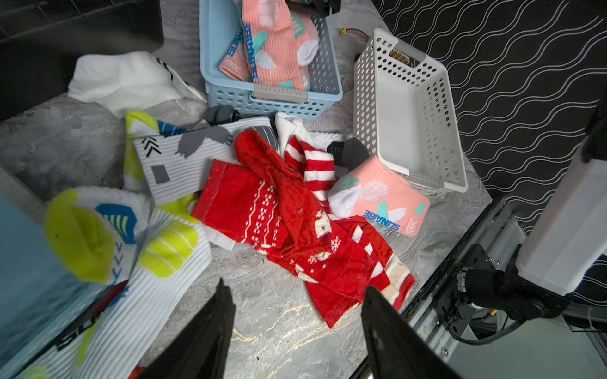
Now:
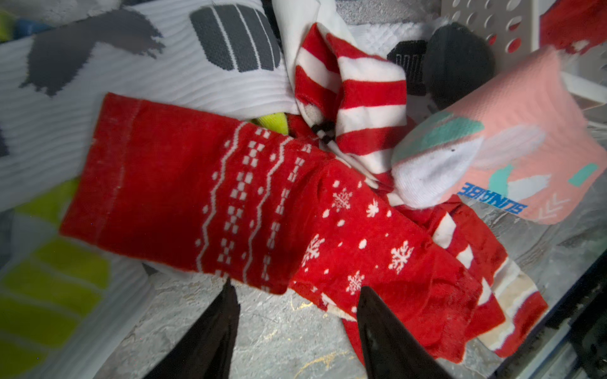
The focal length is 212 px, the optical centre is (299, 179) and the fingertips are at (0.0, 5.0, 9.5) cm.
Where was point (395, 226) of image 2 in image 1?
[331, 228]
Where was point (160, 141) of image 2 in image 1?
[233, 179]
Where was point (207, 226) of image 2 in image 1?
[251, 216]
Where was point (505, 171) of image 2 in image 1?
[384, 205]
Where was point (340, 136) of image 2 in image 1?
[305, 182]
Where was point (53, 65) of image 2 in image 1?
[188, 145]
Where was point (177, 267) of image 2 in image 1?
[233, 236]
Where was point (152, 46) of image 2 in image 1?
[228, 140]
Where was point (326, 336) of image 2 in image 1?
[297, 294]
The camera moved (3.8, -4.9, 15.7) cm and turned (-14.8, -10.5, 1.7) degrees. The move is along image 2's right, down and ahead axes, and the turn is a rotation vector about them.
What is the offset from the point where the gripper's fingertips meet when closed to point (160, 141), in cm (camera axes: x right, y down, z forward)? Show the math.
In image 1: (233, 179)
Lens distortion: small
Corrected for the turn = (233, 179) rotated by (14.8, 10.5, -1.7) degrees = (272, 125)
Shift in x = 272 - 160 = 112 px
Pixels from centre = 272 - 299 = -27 px
Depth = (focal length · move right - pixels from centre · move ahead) / shift = (212 · 3.8 - (-27) · 15.7) / 112 = (805.6 - (-423.9)) / 112 = 1229.5 / 112 = 11.0 cm
Right of the camera ≈ -7.2 cm
Down from the camera ≈ -1.8 cm
From the fingertips = (right, down, depth) - fingertips = (-7.2, -1.8, 11.0) - (0.0, 5.0, 9.5) = (-7.2, -6.8, 1.5) cm
Would the fingertips close on that exact spot? no
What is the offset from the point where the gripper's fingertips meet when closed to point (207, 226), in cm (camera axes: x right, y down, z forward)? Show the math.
In image 1: (251, 216)
Lens distortion: small
Corrected for the turn = (251, 216) rotated by (14.8, 10.5, -1.7) degrees = (291, 161)
Shift in x = 291 - 207 = 84 px
Pixels from centre = 291 - 299 = -8 px
Depth = (focal length · move right - pixels from centre · move ahead) / shift = (212 · 3.8 - (-8) · 15.7) / 84 = (805.6 - (-125.6)) / 84 = 931.2 / 84 = 11.1 cm
Right of the camera ≈ -4.8 cm
Down from the camera ≈ 2.3 cm
From the fingertips = (right, down, depth) - fingertips = (-4.8, 2.3, 11.1) - (0.0, 5.0, 9.5) = (-4.8, -2.7, 1.6) cm
Would the fingertips close on that exact spot? no
